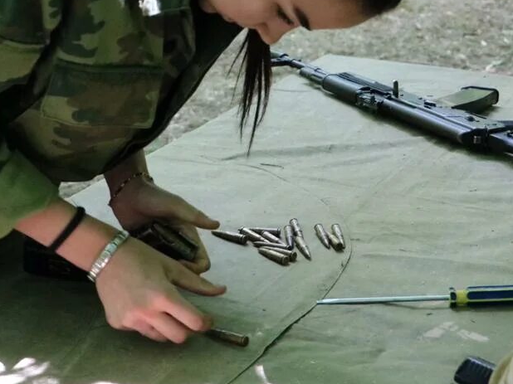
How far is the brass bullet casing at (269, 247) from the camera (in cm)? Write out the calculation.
Endpoints: (252, 245), (291, 250)
Actual span ≈ 8.2 cm
Apparent span = √((291 − 252)² + (250 − 245)²) = 39 px
Focal length ≈ 920 px
Distance = focal length × actual span ÷ apparent span = 920 × 8.2 ÷ 39 = 193.4 cm
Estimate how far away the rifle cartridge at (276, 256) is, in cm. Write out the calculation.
Endpoints: (257, 249), (292, 261)
Actual span ≈ 7.3 cm
Apparent span = √((292 − 257)² + (261 − 249)²) = 37 px
Distance = focal length × actual span ÷ apparent span = 920 × 7.3 ÷ 37 = 181.5 cm
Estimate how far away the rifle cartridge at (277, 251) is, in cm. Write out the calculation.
Endpoints: (252, 245), (297, 256)
Actual span ≈ 9.6 cm
Apparent span = √((297 − 252)² + (256 − 245)²) = 46 px
Distance = focal length × actual span ÷ apparent span = 920 × 9.6 ÷ 46 = 192.0 cm
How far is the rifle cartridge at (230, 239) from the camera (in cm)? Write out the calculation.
Endpoints: (211, 231), (248, 241)
Actual span ≈ 8.1 cm
Apparent span = √((248 − 211)² + (241 − 231)²) = 38 px
Distance = focal length × actual span ÷ apparent span = 920 × 8.1 ÷ 38 = 196.1 cm
